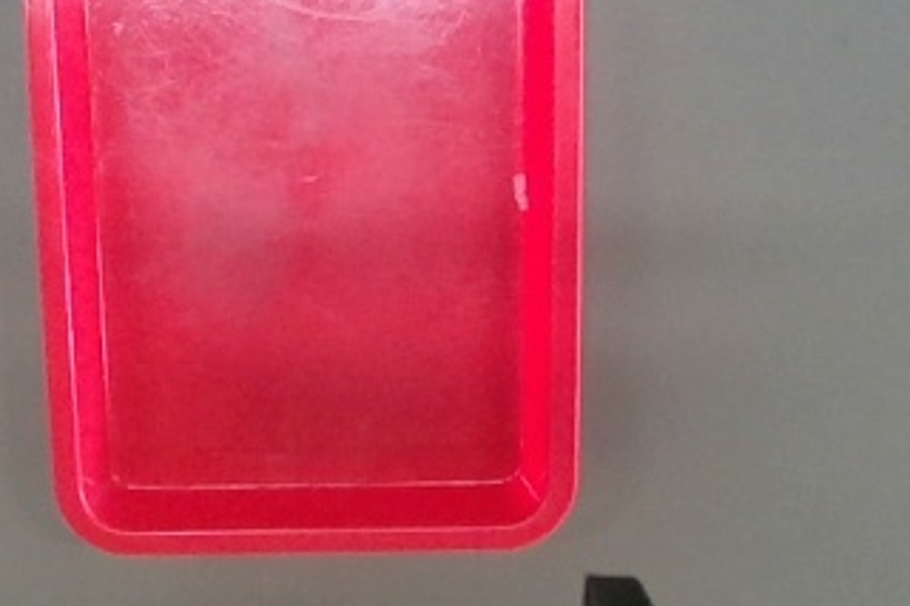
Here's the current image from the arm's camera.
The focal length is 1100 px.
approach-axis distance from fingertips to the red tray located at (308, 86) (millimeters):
404
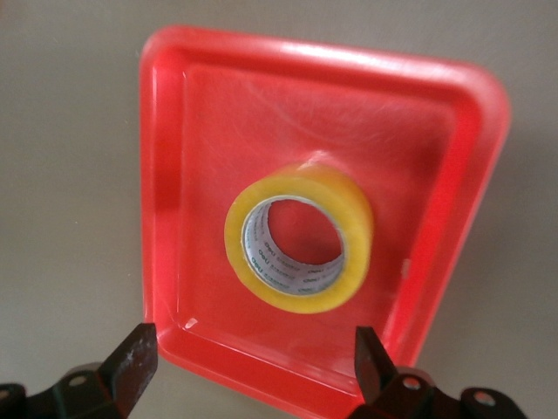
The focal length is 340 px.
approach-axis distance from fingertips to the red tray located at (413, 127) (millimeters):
92
